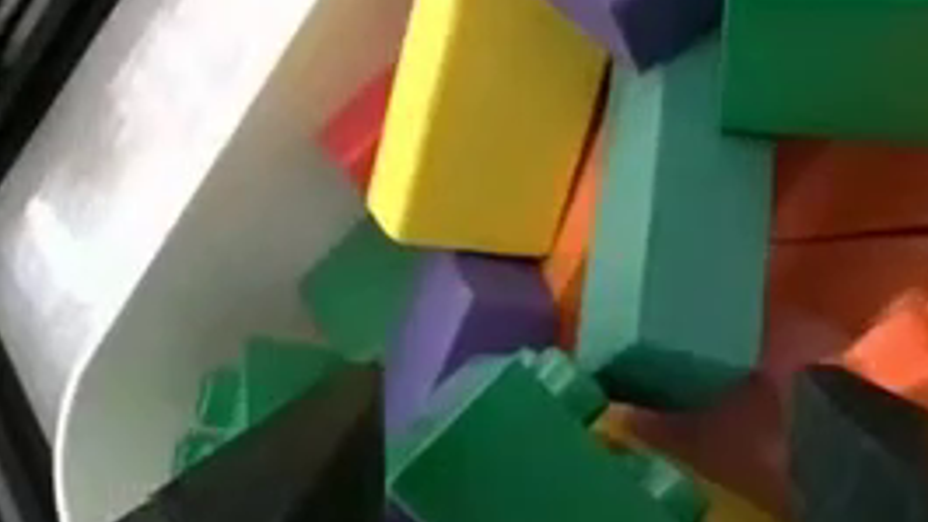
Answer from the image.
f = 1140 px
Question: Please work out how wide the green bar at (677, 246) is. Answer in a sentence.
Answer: The physical width of the green bar at (677, 246) comes out to 2.1 centimeters.

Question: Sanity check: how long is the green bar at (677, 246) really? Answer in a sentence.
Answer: The longest visible dimension of the green bar at (677, 246) is 4.1 centimeters.

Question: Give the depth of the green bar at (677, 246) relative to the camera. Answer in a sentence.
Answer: The distance between the lens and the green bar at (677, 246) is 12.4 centimeters.

